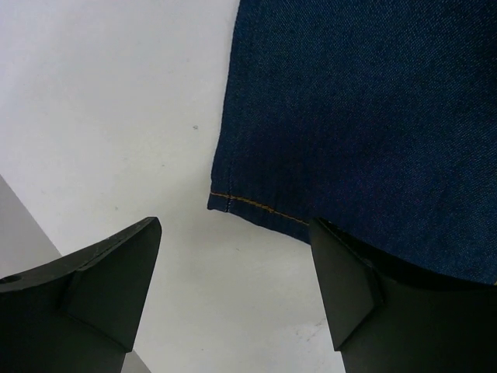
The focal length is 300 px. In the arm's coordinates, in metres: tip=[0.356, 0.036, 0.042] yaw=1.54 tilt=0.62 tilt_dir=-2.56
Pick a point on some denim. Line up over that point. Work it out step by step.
Denim: pixel (359, 114)
Where the gripper would land: (254, 200)
Offset right in the picture ~ 0.050 m
Offset up in the picture ~ 0.052 m
Picture right, in the arm's axes = (cos(yaw), sin(yaw)) = (cos(1.54), sin(1.54)) = (0.031, 1.000)
Picture up, in the arm's axes = (-sin(yaw), cos(yaw)) = (-1.000, 0.031)
Move = offset right * picture right + offset up * picture up = 0.050 * (0.031, 1.000) + 0.052 * (-1.000, 0.031) = (-0.050, 0.052) m
Target = tip + move = (0.356, 0.036) + (-0.050, 0.052) = (0.306, 0.088) m
Length of the move = sqrt((-0.050)**2 + 0.052**2) = 0.072 m
Already lined up (within 0.02 m)? 0.072 >= 0.02, so no
